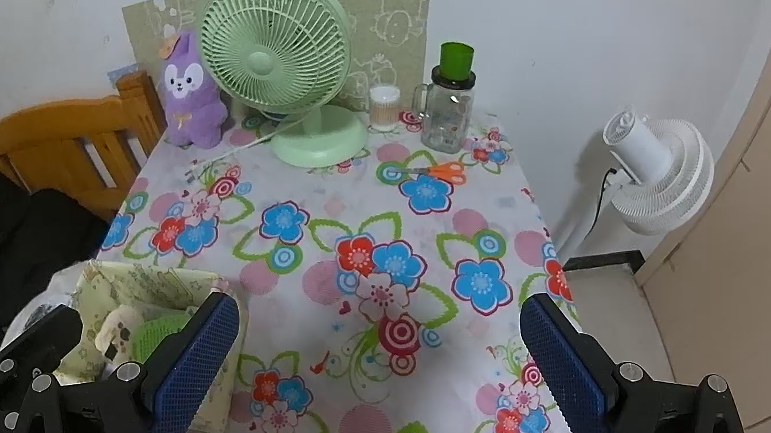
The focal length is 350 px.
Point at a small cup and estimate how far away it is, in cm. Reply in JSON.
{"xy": [382, 96], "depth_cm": 61.0}
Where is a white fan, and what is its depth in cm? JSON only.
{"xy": [662, 184], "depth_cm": 57.0}
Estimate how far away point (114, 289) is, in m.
0.352
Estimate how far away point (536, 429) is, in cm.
29.6
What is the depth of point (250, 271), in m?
0.439
